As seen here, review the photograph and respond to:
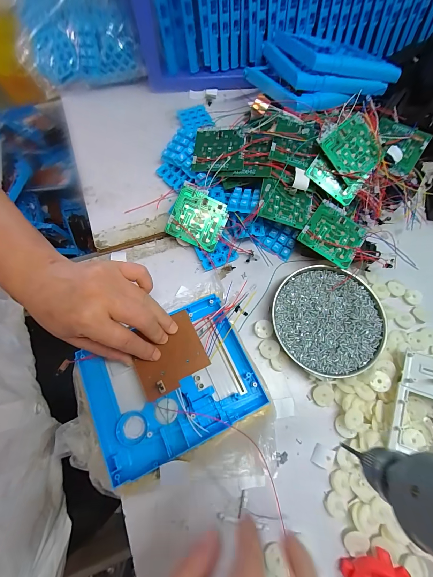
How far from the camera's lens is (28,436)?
26.0 centimetres

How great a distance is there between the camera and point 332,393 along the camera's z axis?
0.989ft

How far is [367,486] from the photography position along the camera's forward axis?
26.9 centimetres

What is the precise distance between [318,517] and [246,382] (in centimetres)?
15.5

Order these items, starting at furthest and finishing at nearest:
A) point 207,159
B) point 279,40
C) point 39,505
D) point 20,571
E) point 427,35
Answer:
point 427,35, point 279,40, point 207,159, point 39,505, point 20,571

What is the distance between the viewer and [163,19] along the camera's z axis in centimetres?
40.7

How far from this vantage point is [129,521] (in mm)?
262

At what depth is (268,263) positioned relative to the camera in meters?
0.364

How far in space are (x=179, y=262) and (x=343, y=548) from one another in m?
0.361

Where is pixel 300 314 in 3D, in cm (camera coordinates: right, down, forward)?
(10.8, 3.3, 33.5)

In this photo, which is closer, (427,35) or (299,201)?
(299,201)

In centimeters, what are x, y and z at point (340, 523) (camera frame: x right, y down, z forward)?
(12.7, 24.1, 26.7)

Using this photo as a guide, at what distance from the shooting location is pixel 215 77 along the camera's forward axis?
0.461 metres

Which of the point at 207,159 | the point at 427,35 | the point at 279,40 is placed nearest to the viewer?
the point at 207,159

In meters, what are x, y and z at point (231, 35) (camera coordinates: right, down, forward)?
(0.025, -0.418, 0.429)

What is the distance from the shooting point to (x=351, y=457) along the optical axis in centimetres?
28.1

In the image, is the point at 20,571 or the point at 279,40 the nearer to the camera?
the point at 20,571

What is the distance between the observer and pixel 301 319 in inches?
13.11

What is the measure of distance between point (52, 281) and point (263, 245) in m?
0.259

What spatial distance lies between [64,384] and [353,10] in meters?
0.741

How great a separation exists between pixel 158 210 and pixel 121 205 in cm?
5.4

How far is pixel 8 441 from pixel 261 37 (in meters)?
0.645

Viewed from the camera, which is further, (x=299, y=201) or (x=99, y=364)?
(x=299, y=201)
